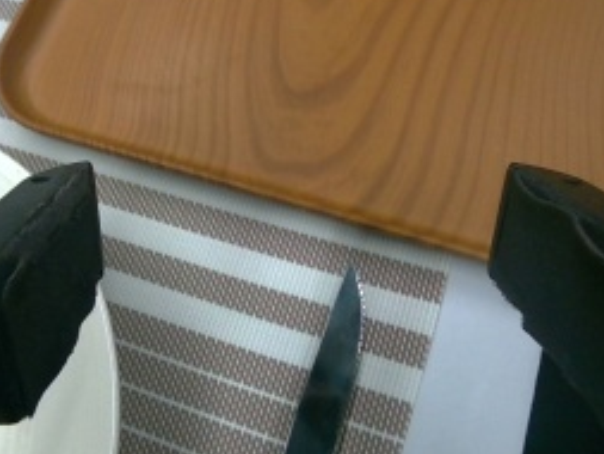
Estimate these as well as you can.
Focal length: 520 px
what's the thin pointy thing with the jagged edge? it's a knife with a serrated blade.
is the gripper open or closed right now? it's open, with its two fingers spread wide apart.
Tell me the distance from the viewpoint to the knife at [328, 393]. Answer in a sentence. As far as I can tell, the knife at [328, 393] is 0.17 m from the camera.
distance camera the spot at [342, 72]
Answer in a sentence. The range from the camera to the spot at [342, 72] is 0.21 m.
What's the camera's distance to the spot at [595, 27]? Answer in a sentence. From the lens, the spot at [595, 27] is about 0.21 m away.
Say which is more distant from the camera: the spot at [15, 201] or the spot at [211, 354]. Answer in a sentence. Of the spot at [15, 201] and the spot at [211, 354], the one farther from the camera is the spot at [211, 354].
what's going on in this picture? a gripper with dark fingers is over a striped placemat with a knife on it, next to a brown wood-grain tray and part of a white dish.
